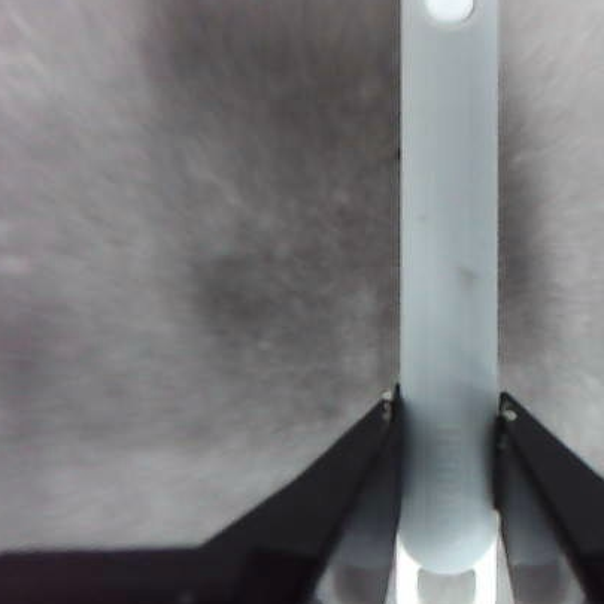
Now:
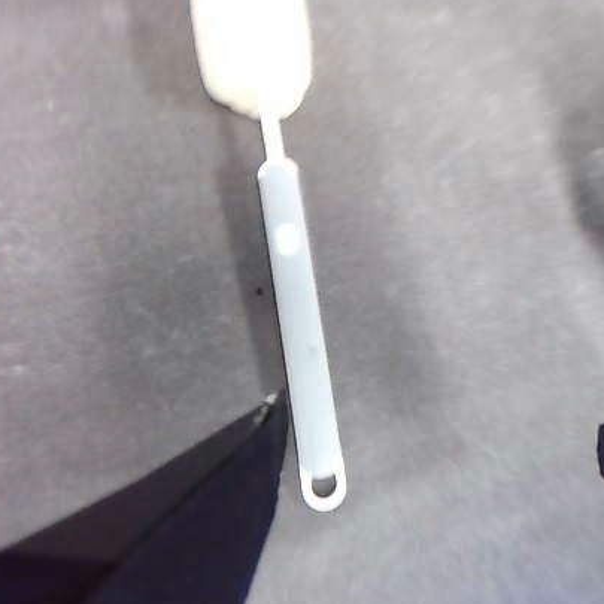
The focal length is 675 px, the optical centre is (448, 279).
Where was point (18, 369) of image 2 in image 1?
[15, 263]
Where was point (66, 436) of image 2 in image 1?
[91, 380]
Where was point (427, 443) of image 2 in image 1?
out of view
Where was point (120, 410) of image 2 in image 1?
[175, 343]
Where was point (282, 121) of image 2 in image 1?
out of view
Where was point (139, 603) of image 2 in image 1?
on the gripper
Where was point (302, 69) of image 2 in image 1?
out of view
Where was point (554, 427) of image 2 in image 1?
out of view
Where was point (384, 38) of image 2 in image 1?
out of view
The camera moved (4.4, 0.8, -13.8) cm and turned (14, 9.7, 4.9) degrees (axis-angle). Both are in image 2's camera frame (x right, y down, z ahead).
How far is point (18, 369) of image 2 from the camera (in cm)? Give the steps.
Same point in image 1: (15, 263)
Lens distortion: small
Without the rotation = (15, 263) rotated by (-14, -9.7, -4.9) degrees = (-180, 490)
Parallax in x = -180 − 18 = -198 px
Pixels from centre = -180 − 448 = -628 px
Depth = (focal length × move right − pixels from centre × move ahead) / parallax = (675 × 4.4 − (-628) × (-13.8)) / (-198) = (2970 − 8666.4) / (-198) = -5696.4 / (-198) = 28.8 cm
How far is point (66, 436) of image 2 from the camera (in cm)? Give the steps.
Same point in image 1: (91, 380)
Lens distortion: small
Without the rotation = (91, 380) rotated by (-14, -9.7, -4.9) degrees = (-90, 626)
Parallax in y = 626 − 436 = 190 px
Pixels from centre = 626 − 279 = 347 px
Depth = (focal length × move down − pixels from centre × move ahead) / parallax = (675 × 0.8 − 347 × (-13.8)) / 190 = (540 − (-4788.6)) / 190 = 5328.6 / 190 = 28.0 cm
